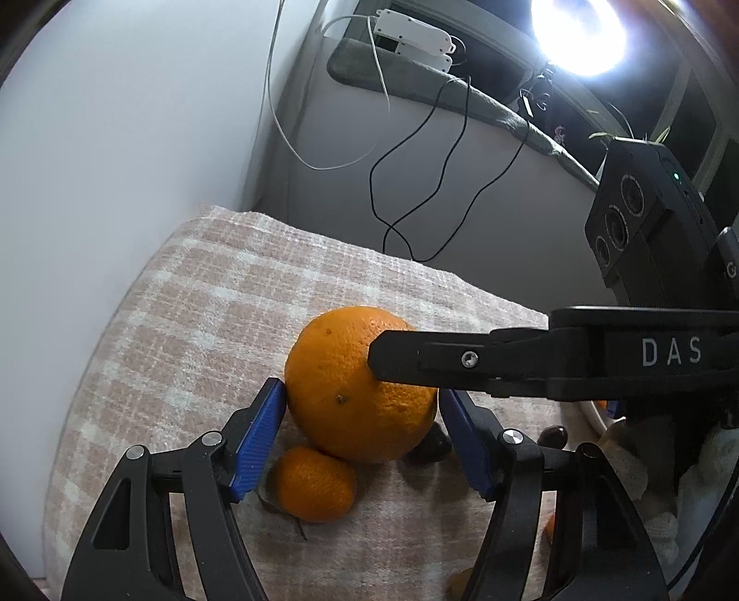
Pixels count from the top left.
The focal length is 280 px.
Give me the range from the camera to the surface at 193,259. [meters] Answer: 0.18 m
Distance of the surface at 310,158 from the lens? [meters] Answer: 0.44 m
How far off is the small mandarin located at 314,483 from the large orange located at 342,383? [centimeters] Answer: 4 cm
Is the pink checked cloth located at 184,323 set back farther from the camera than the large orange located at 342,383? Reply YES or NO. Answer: YES
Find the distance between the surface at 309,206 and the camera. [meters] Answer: 0.50 m
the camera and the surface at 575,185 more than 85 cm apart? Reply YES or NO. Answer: NO
